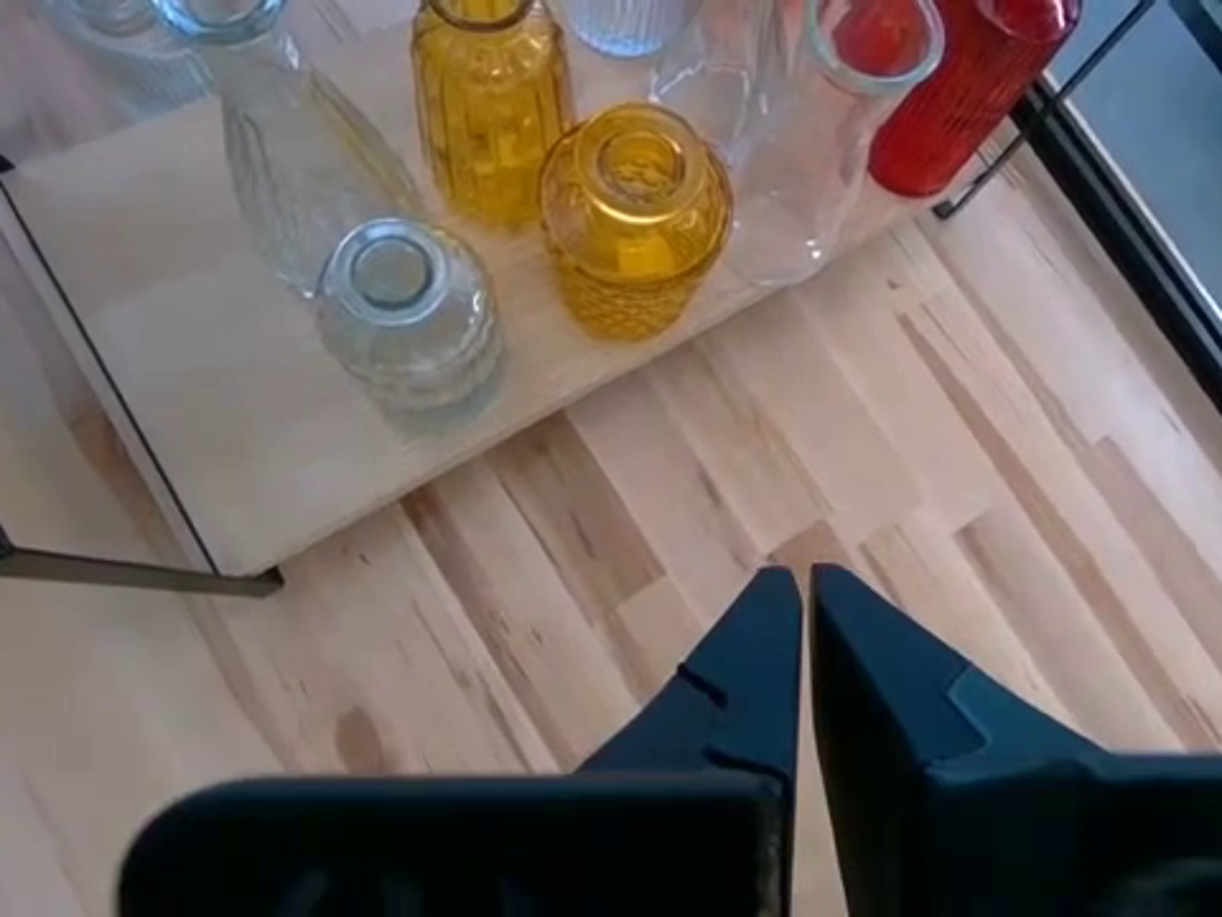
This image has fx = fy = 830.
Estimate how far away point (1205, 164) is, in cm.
162.4
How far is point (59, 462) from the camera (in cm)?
36.0
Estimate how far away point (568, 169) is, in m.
0.29
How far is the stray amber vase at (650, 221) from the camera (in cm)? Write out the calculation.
Actual span ≈ 6.7 cm
Edge pixels: (543, 221), (729, 221)
Span in the image = 729 − 543 = 186 px
Distance = focal length × actual span / span in the image = 830 × 6.7 / 186 = 29.9 cm
